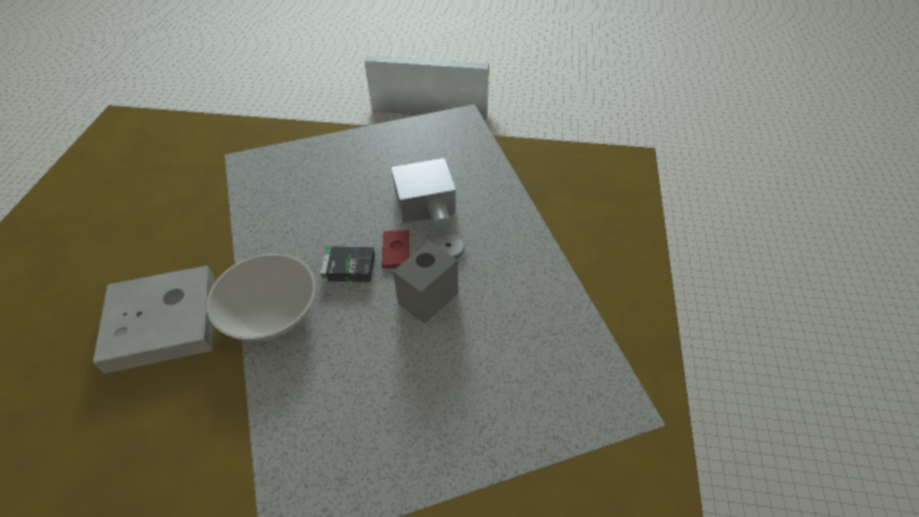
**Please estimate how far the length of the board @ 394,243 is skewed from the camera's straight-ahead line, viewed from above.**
2°

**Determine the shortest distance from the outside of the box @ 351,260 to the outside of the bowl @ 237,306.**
2 cm

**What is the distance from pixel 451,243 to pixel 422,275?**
12 cm

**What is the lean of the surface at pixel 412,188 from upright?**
89°

